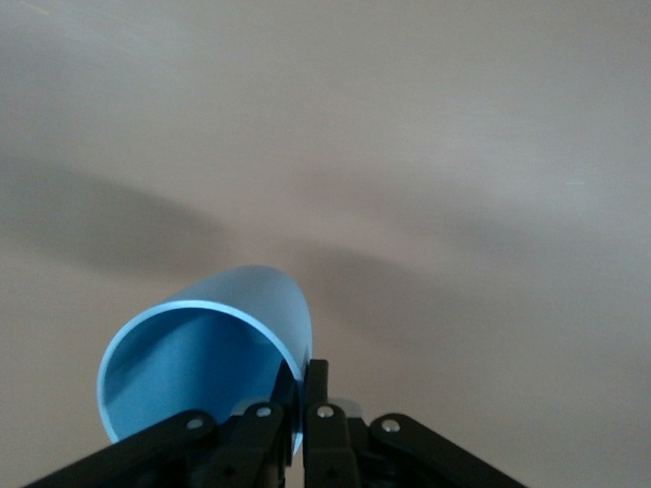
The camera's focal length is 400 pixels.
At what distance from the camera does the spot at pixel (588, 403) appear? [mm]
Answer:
438 mm
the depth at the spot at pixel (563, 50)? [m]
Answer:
0.319 m
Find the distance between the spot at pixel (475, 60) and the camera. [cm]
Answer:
31.5 cm
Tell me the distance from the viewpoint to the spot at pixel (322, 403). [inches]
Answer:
4.9 in
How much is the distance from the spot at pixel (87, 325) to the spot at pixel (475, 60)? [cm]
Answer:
40.3 cm
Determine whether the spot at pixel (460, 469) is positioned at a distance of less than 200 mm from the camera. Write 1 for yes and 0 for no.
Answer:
1
